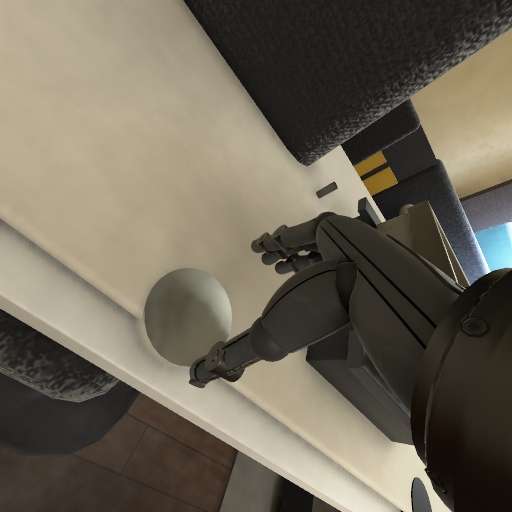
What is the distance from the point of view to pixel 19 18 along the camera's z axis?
17.3 centimetres

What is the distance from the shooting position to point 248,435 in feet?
0.692

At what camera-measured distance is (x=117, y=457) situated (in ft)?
2.307

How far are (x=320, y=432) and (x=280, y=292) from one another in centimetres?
25.4

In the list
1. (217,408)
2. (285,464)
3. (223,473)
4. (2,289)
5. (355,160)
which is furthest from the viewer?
(355,160)

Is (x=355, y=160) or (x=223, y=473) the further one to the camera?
(x=355, y=160)

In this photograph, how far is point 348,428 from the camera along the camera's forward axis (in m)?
0.292

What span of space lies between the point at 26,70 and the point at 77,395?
0.877ft

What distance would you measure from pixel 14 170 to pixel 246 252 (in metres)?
0.191

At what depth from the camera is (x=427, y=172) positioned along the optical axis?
1934mm

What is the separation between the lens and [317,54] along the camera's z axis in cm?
33.7

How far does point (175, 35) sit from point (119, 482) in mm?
1084

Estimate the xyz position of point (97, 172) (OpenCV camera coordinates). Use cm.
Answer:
(-12.1, -6.4, 17.6)

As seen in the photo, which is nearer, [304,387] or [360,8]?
[304,387]

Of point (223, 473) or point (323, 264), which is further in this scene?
point (223, 473)

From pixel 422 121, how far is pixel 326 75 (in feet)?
7.193

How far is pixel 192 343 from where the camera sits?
0.183m

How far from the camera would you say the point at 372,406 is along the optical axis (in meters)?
0.298

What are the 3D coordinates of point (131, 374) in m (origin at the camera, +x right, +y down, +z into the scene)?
(-0.089, 0.084, 0.164)

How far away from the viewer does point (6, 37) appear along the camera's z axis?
6.39 inches

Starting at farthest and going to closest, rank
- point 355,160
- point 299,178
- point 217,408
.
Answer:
point 355,160, point 299,178, point 217,408

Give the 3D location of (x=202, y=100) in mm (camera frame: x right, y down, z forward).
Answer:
(-70, -202, 300)

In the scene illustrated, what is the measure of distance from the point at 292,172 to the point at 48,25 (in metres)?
0.334
